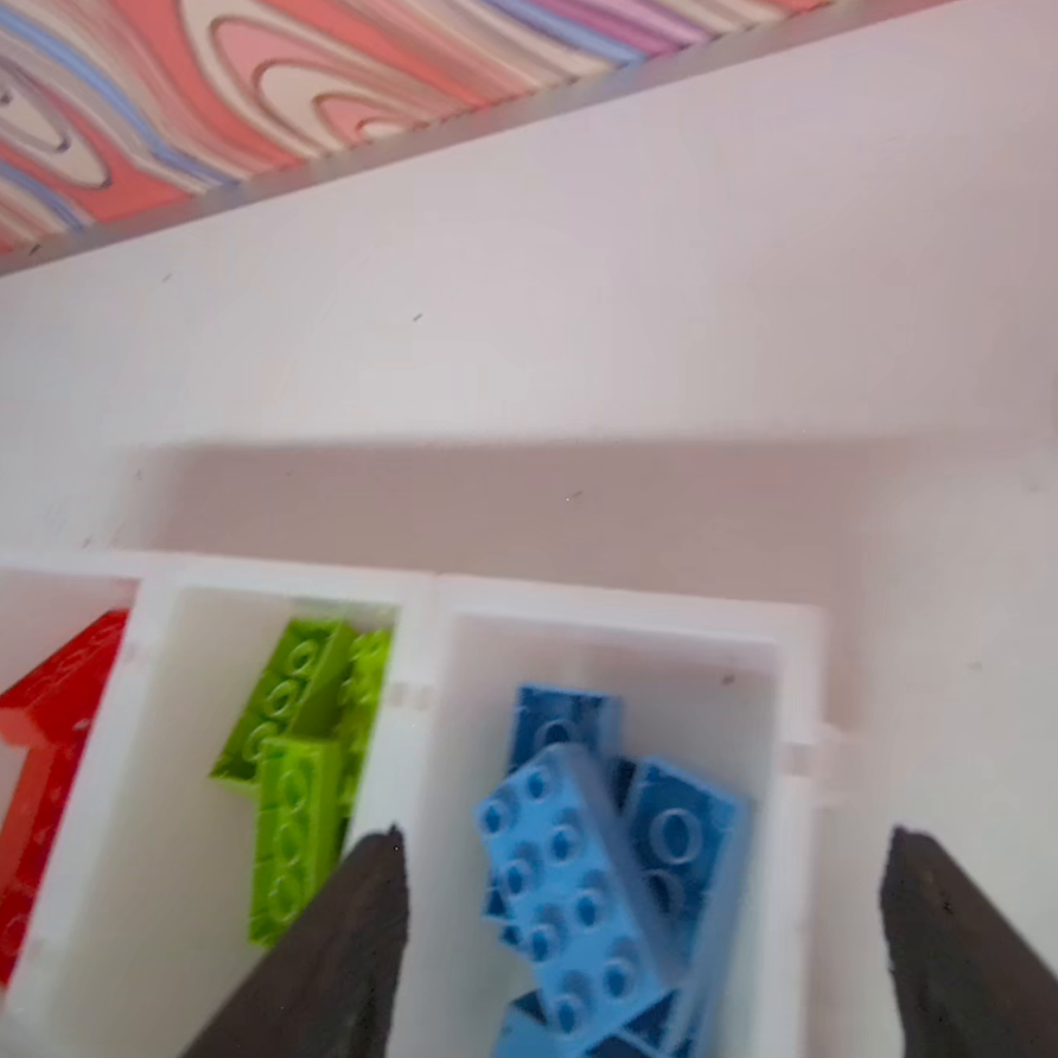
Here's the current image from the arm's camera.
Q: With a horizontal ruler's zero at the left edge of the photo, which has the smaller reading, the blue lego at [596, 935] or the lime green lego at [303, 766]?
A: the lime green lego
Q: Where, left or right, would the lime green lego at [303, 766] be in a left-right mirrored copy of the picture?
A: right
